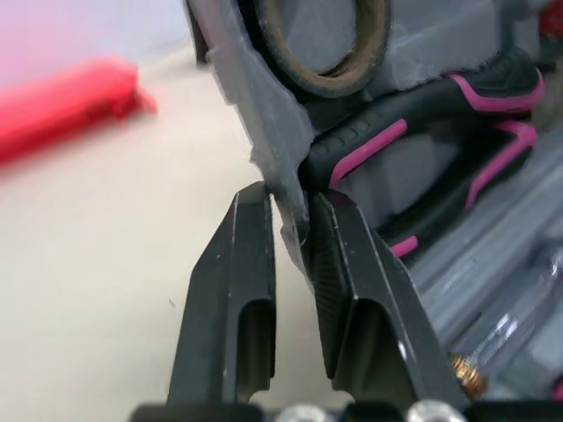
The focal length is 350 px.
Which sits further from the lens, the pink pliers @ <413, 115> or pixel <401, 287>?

The pink pliers @ <413, 115>.

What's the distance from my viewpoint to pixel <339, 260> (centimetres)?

6.4 centimetres.

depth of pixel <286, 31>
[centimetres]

8.1 centimetres.

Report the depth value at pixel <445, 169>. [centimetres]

12.0 centimetres.

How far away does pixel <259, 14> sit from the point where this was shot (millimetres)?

68 millimetres.

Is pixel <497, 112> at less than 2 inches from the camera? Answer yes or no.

No.

